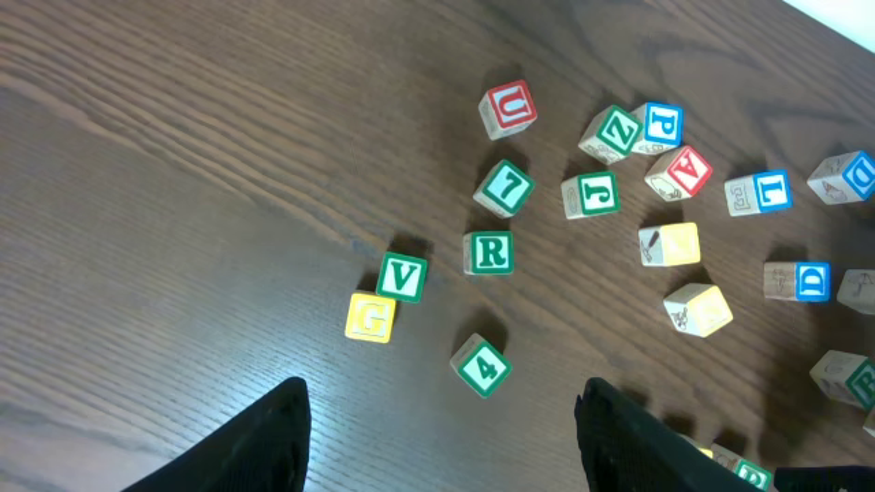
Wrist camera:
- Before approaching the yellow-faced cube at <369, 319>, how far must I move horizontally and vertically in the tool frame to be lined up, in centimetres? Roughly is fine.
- Left 5 cm and down 10 cm
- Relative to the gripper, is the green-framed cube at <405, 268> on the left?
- Yep
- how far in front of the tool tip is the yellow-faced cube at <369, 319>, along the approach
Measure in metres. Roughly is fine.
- ~0.18 m
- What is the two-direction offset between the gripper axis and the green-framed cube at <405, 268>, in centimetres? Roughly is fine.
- Left 2 cm and down 8 cm
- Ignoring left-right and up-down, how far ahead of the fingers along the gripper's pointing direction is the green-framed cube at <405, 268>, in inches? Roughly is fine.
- ~8 in
